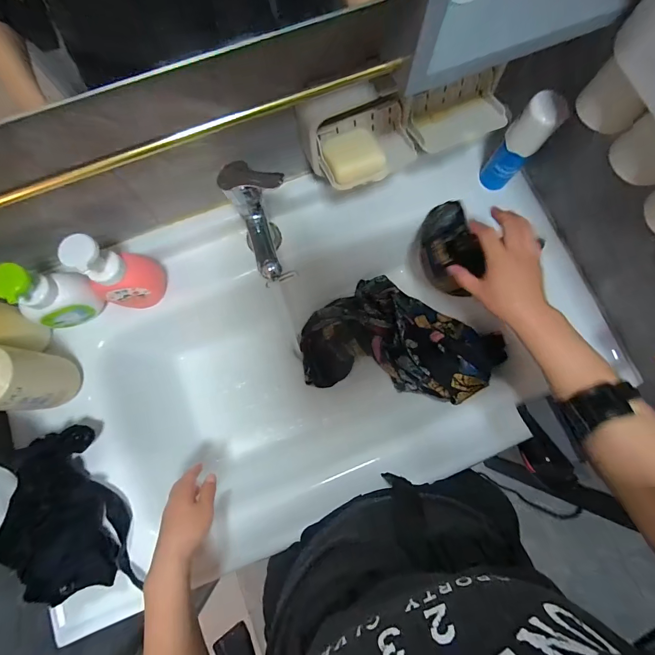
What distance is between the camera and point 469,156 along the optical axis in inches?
22.97

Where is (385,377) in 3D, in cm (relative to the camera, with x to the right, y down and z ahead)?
(10.8, 9.2, 64.5)

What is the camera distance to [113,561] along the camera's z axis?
1.529 ft

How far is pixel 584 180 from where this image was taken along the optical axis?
0.504 meters

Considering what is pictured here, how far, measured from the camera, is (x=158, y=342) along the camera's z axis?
0.599m

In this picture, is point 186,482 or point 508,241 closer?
point 508,241

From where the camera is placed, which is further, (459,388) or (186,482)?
(459,388)

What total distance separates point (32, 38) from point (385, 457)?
0.833 meters

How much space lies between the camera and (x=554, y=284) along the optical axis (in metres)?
0.585

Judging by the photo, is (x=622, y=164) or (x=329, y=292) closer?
(x=622, y=164)

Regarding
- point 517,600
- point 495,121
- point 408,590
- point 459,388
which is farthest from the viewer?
point 459,388

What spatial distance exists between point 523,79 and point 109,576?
0.903m

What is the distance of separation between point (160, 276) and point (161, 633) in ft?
1.426

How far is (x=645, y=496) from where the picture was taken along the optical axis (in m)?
0.301

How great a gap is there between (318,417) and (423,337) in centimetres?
23.9

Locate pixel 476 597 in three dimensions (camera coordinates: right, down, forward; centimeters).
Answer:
(9.4, 17.1, 22.0)

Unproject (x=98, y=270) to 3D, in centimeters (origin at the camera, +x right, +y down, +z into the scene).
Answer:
(-29.4, -7.3, 44.7)

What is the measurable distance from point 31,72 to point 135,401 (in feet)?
1.687

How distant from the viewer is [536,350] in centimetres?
39.2

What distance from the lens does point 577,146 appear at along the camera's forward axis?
0.493 m

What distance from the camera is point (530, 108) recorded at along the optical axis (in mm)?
454

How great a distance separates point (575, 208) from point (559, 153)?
8.6cm

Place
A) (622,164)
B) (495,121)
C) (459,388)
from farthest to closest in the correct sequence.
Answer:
(459,388) → (495,121) → (622,164)
